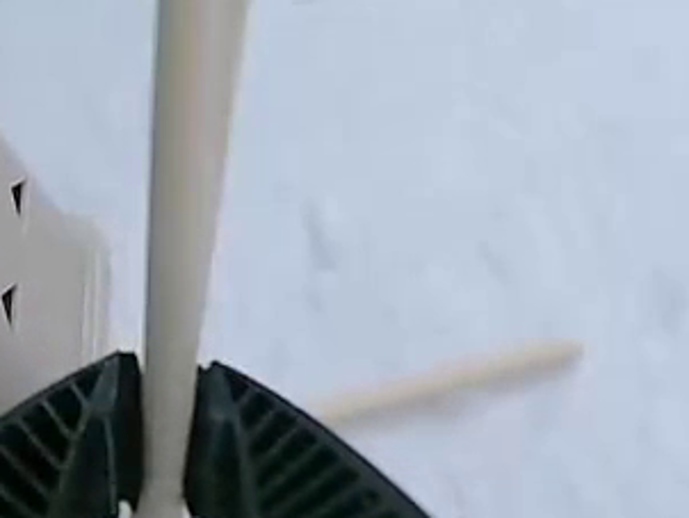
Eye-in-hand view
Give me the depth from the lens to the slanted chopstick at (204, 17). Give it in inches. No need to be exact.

4 inches

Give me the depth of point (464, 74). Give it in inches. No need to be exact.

11 inches

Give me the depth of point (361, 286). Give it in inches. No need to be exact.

10 inches

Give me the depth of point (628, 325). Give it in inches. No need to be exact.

10 inches

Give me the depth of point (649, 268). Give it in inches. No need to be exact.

10 inches

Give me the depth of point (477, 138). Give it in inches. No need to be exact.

11 inches

